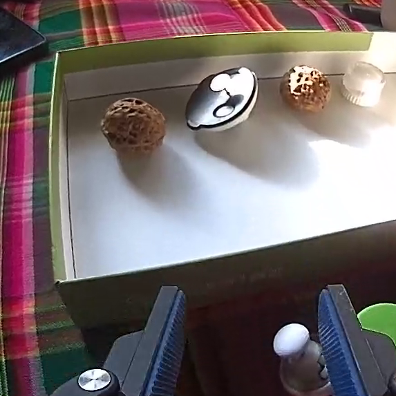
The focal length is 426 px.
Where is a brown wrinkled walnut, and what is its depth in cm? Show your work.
Position in the image: (133, 133)
Edges: (133, 97), (133, 151)
Size in pixels = 151 - 97 = 54 px
Physical size ≈ 2.6 cm
Distance = focal length · physical size / size in pixels = 426 · 2.6 / 54 = 20.5 cm
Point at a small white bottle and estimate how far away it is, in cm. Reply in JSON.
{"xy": [299, 358], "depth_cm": 13.5}
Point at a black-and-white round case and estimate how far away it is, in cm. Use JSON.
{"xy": [222, 99], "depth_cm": 22.3}
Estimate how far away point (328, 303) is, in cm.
10.8
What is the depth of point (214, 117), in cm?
21.7
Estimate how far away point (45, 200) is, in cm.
18.7
